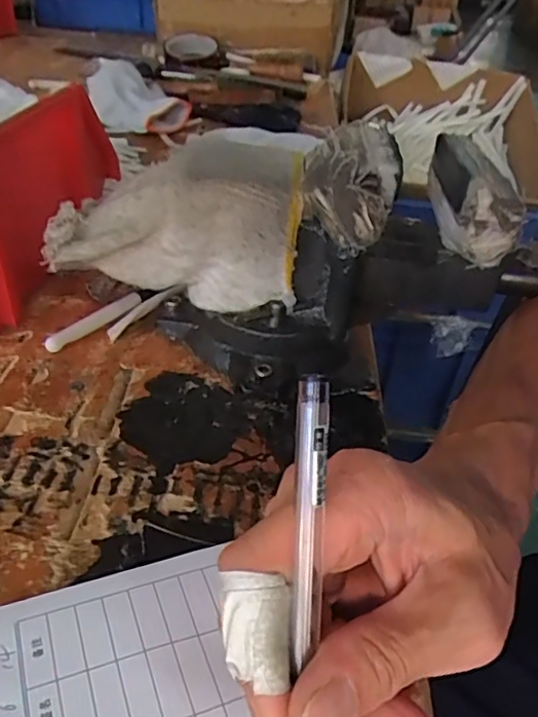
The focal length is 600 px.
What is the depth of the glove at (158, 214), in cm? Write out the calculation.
Edges: (47, 222), (300, 222)
Real size ≈ 14.5 cm
Apparent size = 300 - 47 = 253 px
Depth = focal length * real size / apparent size = 600 * 14.5 / 253 = 34.4 cm
